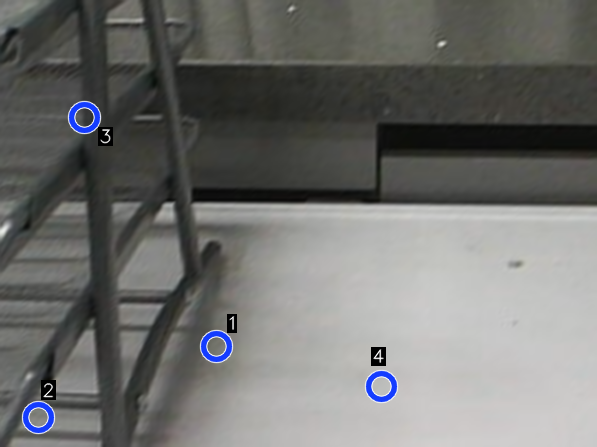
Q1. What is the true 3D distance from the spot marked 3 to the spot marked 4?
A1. About 7.4 in.

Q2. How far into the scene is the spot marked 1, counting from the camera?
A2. About 21.2 in.

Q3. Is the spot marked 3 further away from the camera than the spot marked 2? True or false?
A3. False.

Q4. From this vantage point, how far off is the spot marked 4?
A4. About 19.6 in.

